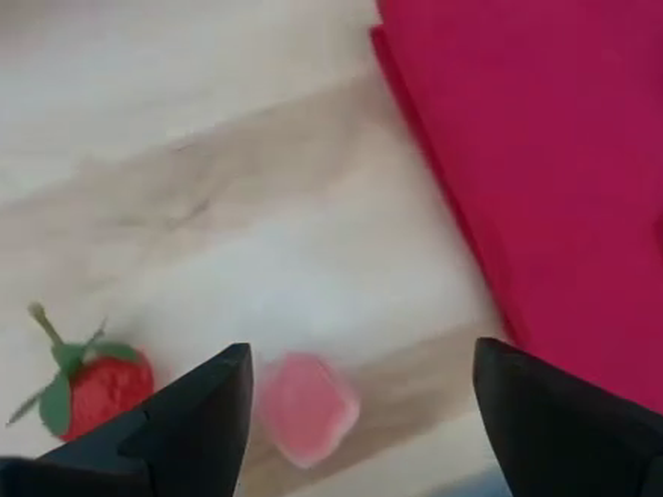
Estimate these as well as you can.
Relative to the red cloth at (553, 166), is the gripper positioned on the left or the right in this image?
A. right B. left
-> B
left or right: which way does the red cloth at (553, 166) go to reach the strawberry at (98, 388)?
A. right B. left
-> B
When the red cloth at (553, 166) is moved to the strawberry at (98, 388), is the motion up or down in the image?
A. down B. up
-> A
